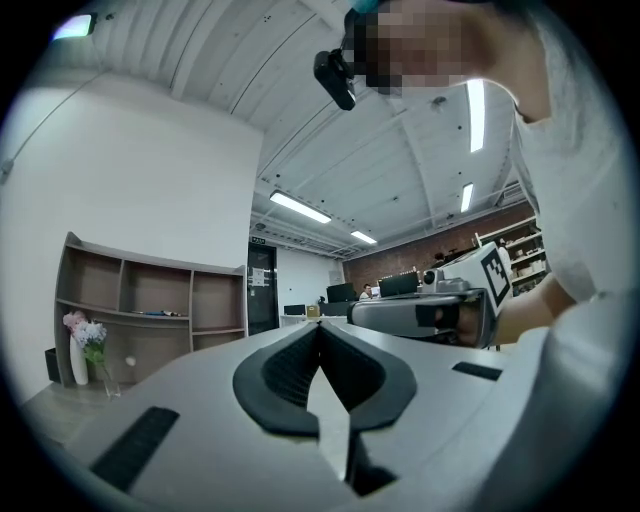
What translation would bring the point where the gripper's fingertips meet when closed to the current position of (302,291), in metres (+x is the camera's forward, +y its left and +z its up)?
(4.285, 0.507, -1.049)

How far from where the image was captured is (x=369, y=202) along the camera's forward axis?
9.692 ft

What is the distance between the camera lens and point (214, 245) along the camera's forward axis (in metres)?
0.78

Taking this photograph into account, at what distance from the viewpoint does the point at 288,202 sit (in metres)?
2.03

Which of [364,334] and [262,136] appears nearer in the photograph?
[364,334]

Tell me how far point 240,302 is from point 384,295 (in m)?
2.10

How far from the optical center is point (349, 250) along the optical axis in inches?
203.52

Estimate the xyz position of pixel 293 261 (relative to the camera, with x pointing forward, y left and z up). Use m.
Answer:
(4.481, 0.774, -0.209)

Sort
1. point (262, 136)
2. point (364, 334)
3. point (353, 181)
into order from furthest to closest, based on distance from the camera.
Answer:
1. point (353, 181)
2. point (262, 136)
3. point (364, 334)

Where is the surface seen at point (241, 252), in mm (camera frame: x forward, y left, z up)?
(901, 496, 13)

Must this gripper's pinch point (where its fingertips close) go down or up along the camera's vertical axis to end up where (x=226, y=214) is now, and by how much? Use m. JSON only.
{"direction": "up", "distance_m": 0.317}

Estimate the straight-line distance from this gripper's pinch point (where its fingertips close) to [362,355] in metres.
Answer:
0.05

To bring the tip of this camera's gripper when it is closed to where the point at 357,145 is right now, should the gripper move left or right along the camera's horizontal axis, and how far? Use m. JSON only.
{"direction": "right", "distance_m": 0.491}

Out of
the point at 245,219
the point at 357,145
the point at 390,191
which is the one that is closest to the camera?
the point at 245,219

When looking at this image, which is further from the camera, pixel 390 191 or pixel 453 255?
pixel 453 255

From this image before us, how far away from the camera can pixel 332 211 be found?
3.16m

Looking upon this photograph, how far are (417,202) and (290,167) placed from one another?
287.2 cm

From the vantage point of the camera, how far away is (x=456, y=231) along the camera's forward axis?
11.757 ft

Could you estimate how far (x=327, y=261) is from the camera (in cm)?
535.4

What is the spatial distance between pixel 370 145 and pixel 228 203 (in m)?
1.88

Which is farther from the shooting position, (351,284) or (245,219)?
(351,284)

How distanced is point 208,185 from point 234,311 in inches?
32.42

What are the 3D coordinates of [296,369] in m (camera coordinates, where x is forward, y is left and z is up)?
(0.078, 0.014, -0.070)

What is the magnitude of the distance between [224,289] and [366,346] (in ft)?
2.89

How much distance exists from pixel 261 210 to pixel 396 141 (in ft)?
8.26

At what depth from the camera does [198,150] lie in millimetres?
786

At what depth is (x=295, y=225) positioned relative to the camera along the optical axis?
136.14 inches
